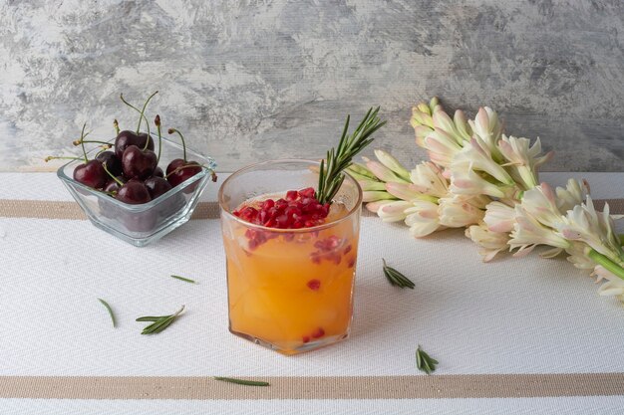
[request] what depth is the glass bowl at
Measure in cm.
[reply] Roughly 80.1 centimeters from the viewpoint.
[request] what depth is the fallen rosemary needle at (242, 381) at
Measure in cm.
[reply] Roughly 69.7 centimeters from the viewpoint.
[request] what depth is the rosemary sprig in glass at (345, 154) at
Measure in cm.
[reply] Roughly 71.8 centimeters from the viewpoint.
[request] what depth is the cherry bunch at (134, 164) at
Measure in cm.
[reply] Roughly 80.9 centimeters from the viewpoint.
[request] what depth is the orange drink at
Measure in cm.
[reply] Roughly 68.9 centimeters from the viewpoint.
[request] what depth is the spot at pixel (47, 17) at
Measure in cm.
[reply] Roughly 85.2 centimeters from the viewpoint.
